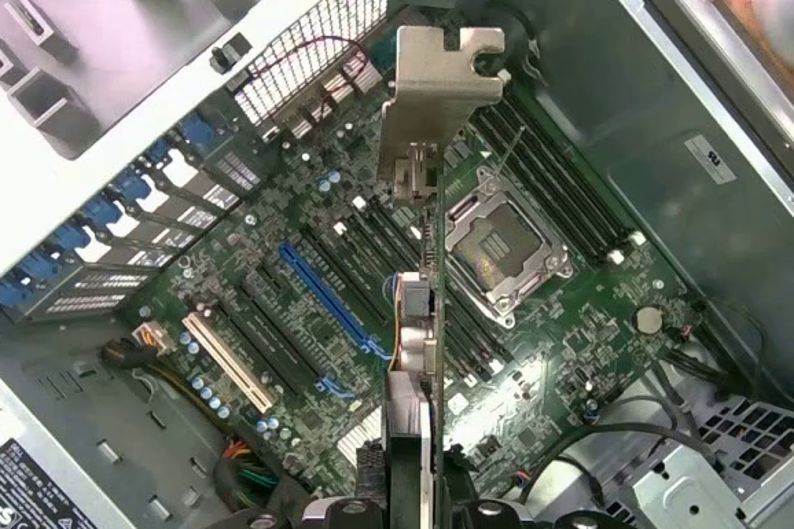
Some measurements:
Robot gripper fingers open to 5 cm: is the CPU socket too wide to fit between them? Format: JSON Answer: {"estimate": true}
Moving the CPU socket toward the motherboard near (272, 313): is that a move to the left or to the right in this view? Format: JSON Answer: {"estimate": "left"}
